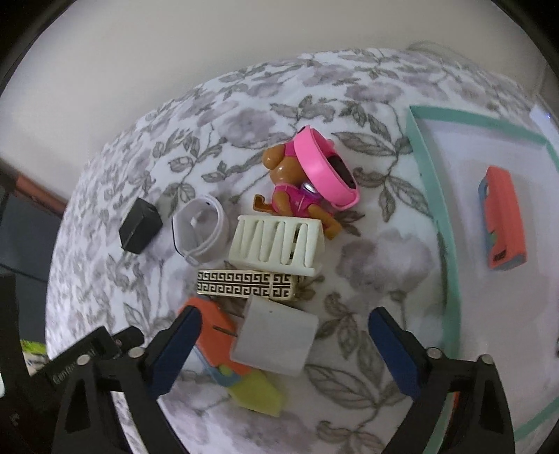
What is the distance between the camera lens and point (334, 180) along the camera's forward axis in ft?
0.41

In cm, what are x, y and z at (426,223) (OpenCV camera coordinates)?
(10.4, -1.7, 13.2)

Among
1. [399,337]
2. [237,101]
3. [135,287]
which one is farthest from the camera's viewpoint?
[237,101]

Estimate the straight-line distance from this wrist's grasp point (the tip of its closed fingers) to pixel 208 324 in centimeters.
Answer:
5.6

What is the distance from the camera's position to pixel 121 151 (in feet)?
1.11

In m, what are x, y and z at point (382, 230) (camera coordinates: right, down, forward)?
(0.070, -0.011, 0.142)

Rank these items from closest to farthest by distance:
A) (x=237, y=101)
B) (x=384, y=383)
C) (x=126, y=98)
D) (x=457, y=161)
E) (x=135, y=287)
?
(x=384, y=383)
(x=457, y=161)
(x=135, y=287)
(x=237, y=101)
(x=126, y=98)

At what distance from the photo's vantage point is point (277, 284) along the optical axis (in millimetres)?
135

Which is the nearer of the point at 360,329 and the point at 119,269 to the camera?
the point at 360,329

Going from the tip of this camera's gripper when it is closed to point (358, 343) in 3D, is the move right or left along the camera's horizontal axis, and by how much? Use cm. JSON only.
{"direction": "right", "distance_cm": 4.8}

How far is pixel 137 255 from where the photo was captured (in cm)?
21.0

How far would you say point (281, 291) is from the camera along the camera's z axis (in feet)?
0.44

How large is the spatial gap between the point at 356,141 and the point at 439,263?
12.4cm

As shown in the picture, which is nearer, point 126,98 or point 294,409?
point 294,409

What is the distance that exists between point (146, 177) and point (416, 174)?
32.8 cm

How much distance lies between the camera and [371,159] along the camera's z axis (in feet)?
0.53

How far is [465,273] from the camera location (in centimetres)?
11.0

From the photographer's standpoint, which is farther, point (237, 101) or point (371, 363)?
point (237, 101)

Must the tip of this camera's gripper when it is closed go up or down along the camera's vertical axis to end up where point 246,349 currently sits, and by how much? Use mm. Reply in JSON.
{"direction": "down", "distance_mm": 19}

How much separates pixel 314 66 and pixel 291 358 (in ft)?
1.13

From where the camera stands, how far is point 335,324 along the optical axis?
133mm

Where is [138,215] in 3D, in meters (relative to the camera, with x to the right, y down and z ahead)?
(-0.153, -0.032, 0.189)

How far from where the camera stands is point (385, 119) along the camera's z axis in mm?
167

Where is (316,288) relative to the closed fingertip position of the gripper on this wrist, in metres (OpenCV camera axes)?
(0.021, -0.007, 0.015)

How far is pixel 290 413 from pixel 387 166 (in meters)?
0.21

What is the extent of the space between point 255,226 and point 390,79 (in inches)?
9.96

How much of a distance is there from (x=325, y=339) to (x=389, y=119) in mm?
204
